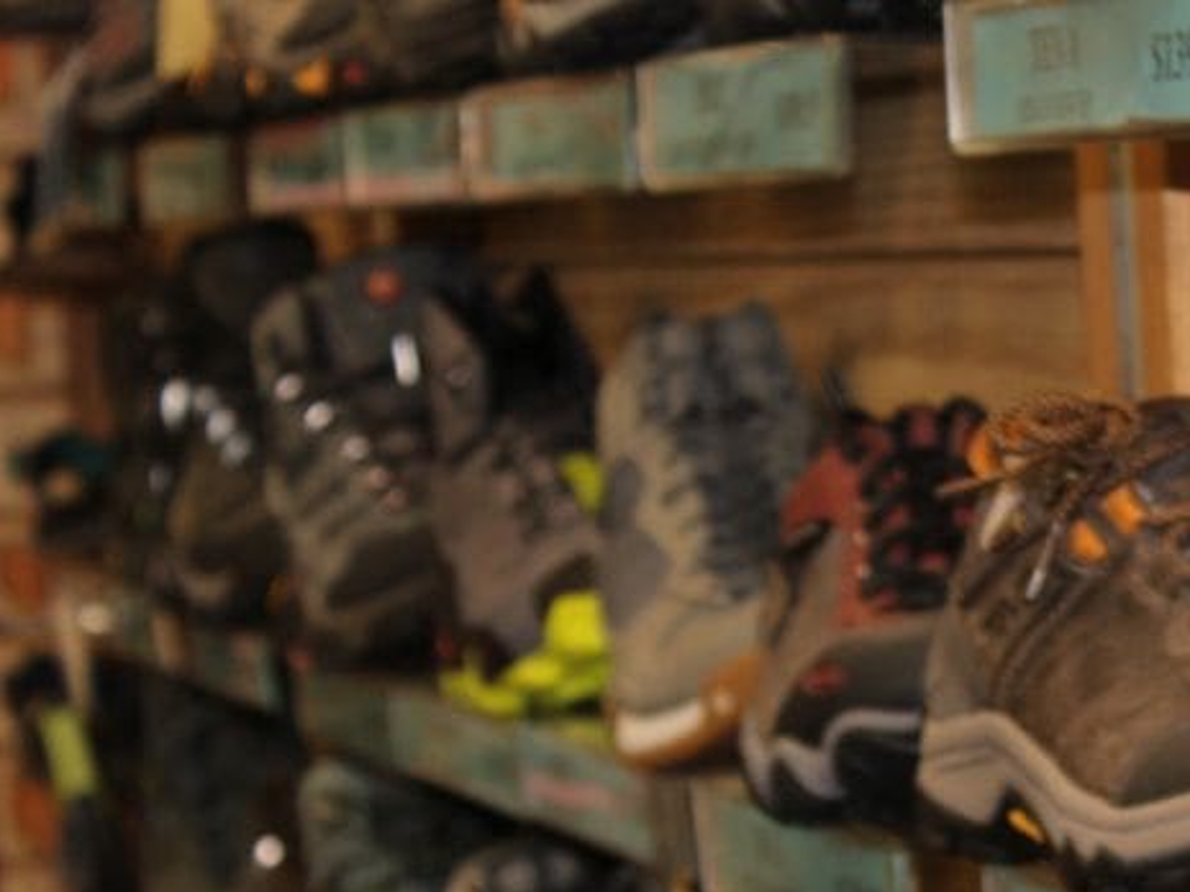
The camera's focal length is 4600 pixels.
Question: Depth of the gray hiking boot at (1150, 649) from the viewer?
Answer: 117.6 cm

